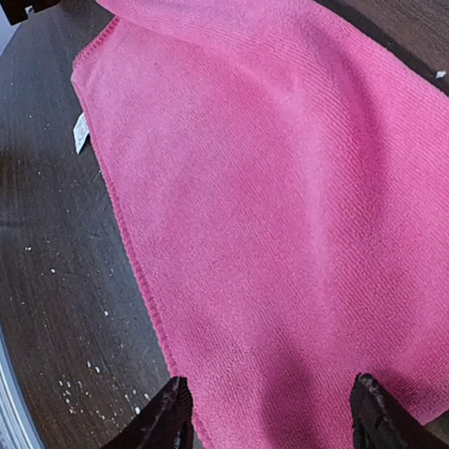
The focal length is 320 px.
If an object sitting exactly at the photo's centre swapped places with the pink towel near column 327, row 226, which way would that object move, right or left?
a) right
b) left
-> a
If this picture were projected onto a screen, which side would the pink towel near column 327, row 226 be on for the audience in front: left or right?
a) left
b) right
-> b
